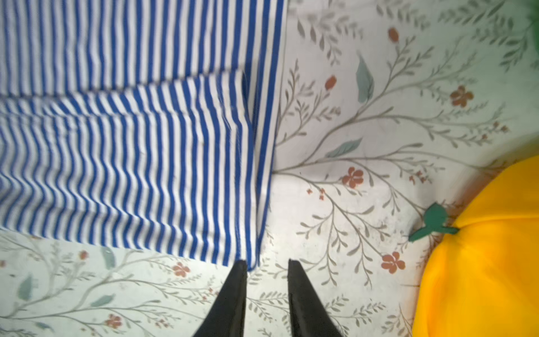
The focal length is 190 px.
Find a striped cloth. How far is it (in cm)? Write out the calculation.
Location: (128, 169)
Edges: (128, 90), (128, 247)
Span in the image = 247 - 90 = 157 px
Actual span ≈ 12.4 cm
Depth = focal length * actual span / span in the image = 190 * 12.4 / 157 = 15.0 cm
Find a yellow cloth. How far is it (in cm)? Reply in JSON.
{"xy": [480, 282], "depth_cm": 12.8}
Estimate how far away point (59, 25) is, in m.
0.142
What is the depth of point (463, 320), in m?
0.133
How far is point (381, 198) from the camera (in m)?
0.149
